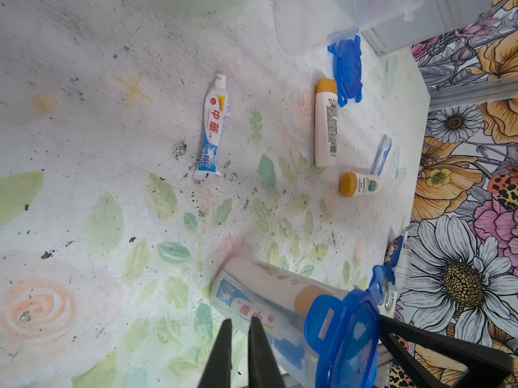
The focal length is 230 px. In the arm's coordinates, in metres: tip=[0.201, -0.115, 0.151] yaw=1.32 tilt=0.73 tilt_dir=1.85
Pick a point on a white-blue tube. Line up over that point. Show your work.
White-blue tube: pixel (214, 125)
Spot straight below the gripper: (143, 244)
Gap right in the picture ≈ 0.069 m
Gap up in the picture ≈ 0.102 m
Picture right, in the arm's axes = (cos(yaw), sin(yaw)) = (cos(1.32), sin(1.32)) = (0.248, 0.969)
Picture up, in the arm's axes = (-sin(yaw), cos(yaw)) = (-0.969, 0.248)
Move = gap right × picture right + gap up × picture up = 0.069 × (0.248, 0.969) + 0.102 × (-0.969, 0.248) = (-0.082, 0.092) m
Target = tip + move = (0.201, -0.115) + (-0.082, 0.092) = (0.119, -0.023) m
Distance to move = √((-0.082)² + 0.092²) = 0.123 m
Lined up to begin with (within 0.02 m)? 0.123 ≥ 0.02, so no
